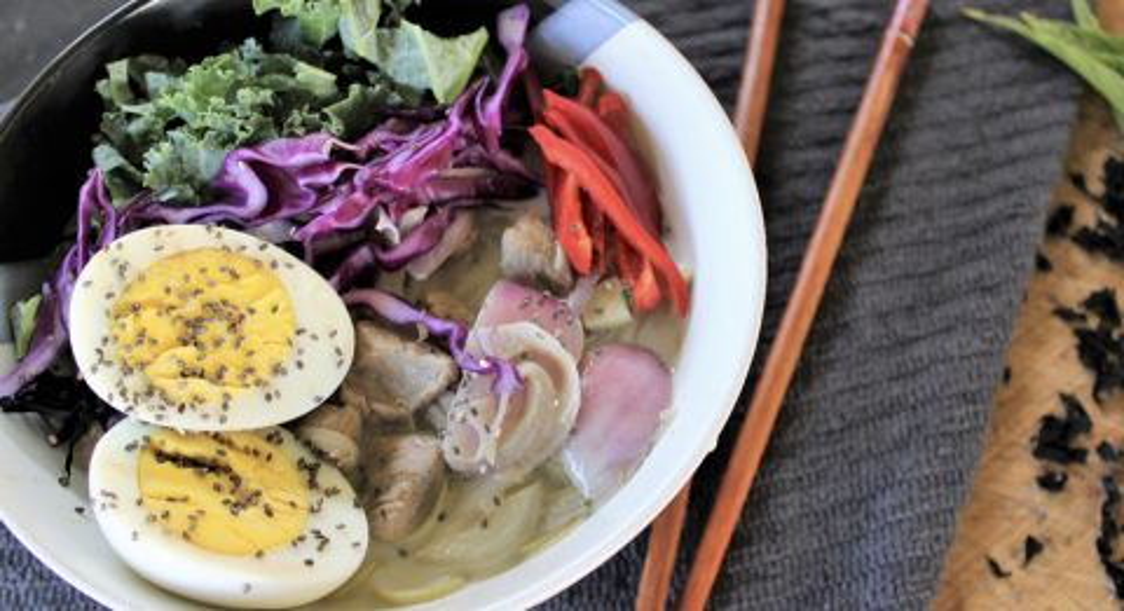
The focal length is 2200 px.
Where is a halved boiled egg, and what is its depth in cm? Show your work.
Location: (207, 331)
Edge pixels: (71, 310), (352, 352)
Size in the image = √((352 - 71)² + (352 - 310)²) = 284 px
True size ≈ 5.6 cm
Distance = focal length × true size / size in the image = 2200 × 5.6 / 284 = 43.4 cm
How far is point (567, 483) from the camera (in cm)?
45.1
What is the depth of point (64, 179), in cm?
46.2
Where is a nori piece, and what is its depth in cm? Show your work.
Location: (1064, 434)
Edge pixels: (1050, 460), (1078, 401)
Size in the image = √((1078 - 1050)² + (460 - 401)²) = 65 px
True size ≈ 1.4 cm
Distance = focal length × true size / size in the image = 2200 × 1.4 / 65 = 47.4 cm
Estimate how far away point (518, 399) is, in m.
0.447
